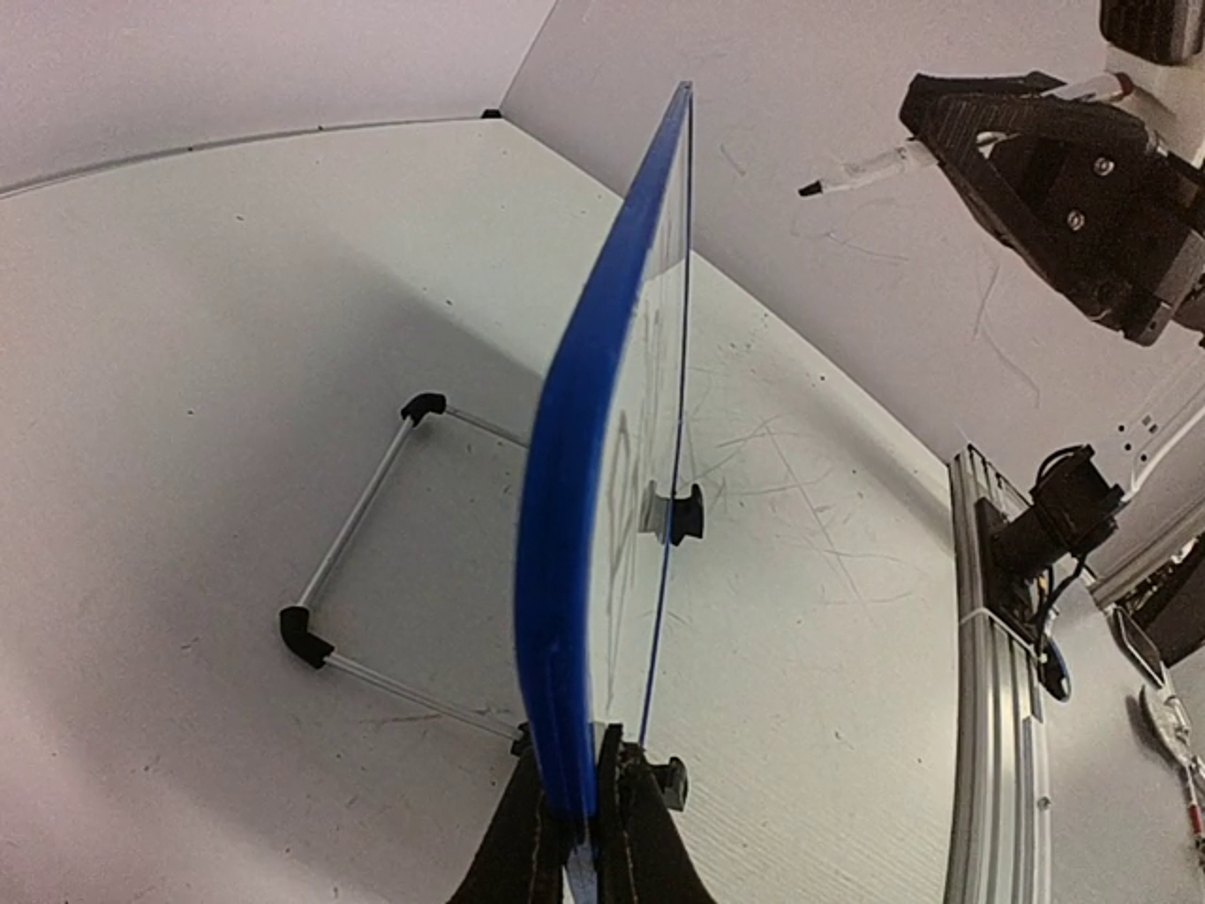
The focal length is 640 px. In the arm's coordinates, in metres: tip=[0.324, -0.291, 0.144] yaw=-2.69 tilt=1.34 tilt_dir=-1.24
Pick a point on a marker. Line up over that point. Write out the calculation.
Marker: pixel (880, 168)
Going straight down, the gripper lands at: (396, 881)
Error right in the picture ≈ 0.053 m
Error up in the picture ≈ 0.141 m
Picture right, in the arm's axes = (cos(yaw), sin(yaw)) = (cos(-2.69), sin(-2.69)) = (-0.900, -0.436)
Picture up, in the arm's axes = (-sin(yaw), cos(yaw)) = (0.436, -0.900)
Move = error right * picture right + error up * picture up = 0.053 * (-0.900, -0.436) + 0.141 * (0.436, -0.900) = (0.014, -0.150) m
Goal = tip + move = (0.324, -0.291) + (0.014, -0.150) = (0.338, -0.441) m
Distance to move = sqrt(0.014^2 + (-0.150)^2) = 0.151 m
Lined up before moving (within 0.02 m)? 0.151 >= 0.02, so no
